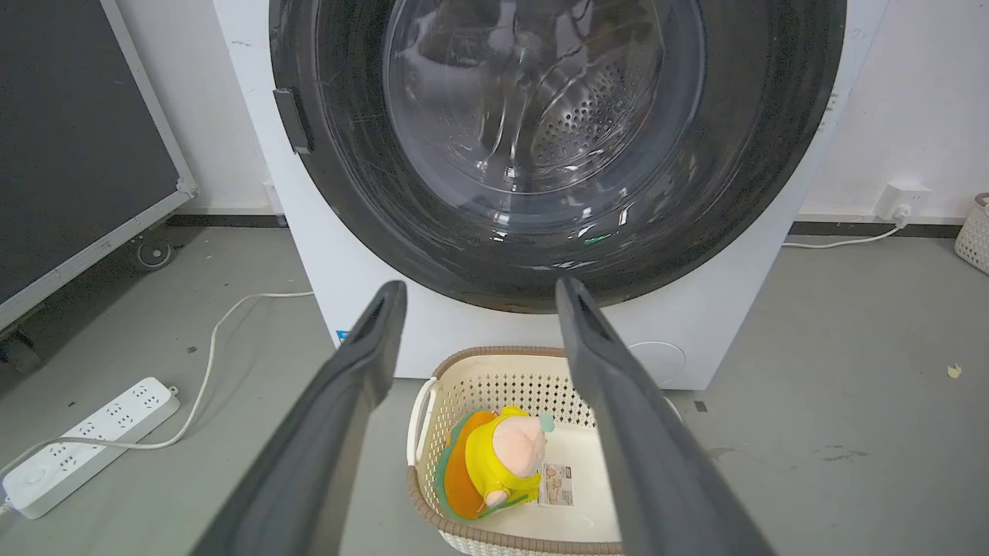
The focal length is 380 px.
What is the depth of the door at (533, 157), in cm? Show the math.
Actual size ≈ 47.5 cm
Endpoints: (300, 157), (801, 157)
Apparent size = 801 - 300 = 501 px
Distance = focal length * actual size / apparent size = 380 * 47.5 / 501 = 36.0 cm
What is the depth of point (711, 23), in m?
0.304
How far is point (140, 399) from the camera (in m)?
0.639
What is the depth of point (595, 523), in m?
0.479
